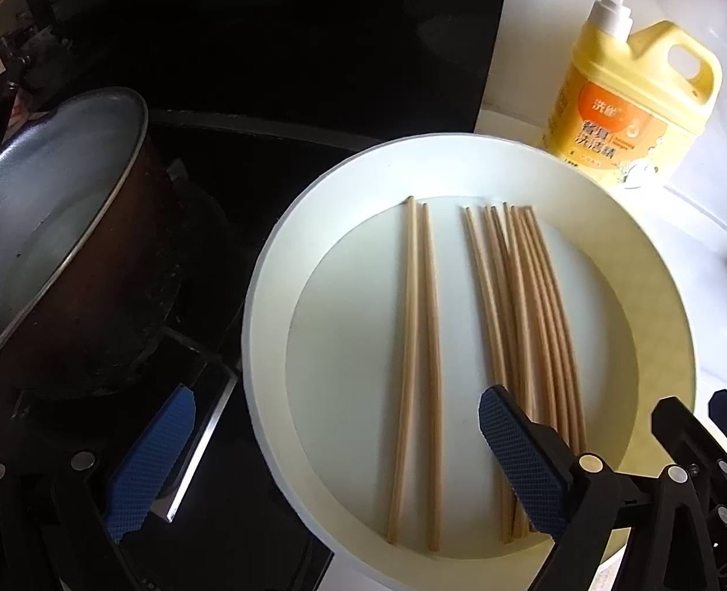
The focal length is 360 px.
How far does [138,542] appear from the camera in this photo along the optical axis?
0.164 meters

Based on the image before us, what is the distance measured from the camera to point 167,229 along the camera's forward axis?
0.550ft

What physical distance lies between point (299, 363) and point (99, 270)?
12.6cm

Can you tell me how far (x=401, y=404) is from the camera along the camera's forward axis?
0.199 metres

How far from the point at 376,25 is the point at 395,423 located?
0.288m

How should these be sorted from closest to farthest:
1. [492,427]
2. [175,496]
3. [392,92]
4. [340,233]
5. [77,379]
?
[492,427], [77,379], [175,496], [340,233], [392,92]

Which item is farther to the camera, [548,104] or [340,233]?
[548,104]

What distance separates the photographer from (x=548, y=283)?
23.8cm

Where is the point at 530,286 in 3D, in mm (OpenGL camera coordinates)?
(121, 6, -238)

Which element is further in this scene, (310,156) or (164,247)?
(310,156)

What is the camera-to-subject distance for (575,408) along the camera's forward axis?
19.5cm

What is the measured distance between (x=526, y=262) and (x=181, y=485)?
0.284 meters

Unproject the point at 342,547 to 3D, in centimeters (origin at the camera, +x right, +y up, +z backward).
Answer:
(-0.6, -10.0, -11.6)

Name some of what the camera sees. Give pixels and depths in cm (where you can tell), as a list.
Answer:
- dark metal saucepan (41, 240): 19.8 cm
- black glass gas hob (198, 363)

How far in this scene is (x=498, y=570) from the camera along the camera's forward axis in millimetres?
140

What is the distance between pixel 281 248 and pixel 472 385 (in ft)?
0.458

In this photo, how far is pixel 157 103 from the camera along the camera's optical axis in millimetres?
356

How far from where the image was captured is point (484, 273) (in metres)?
0.242
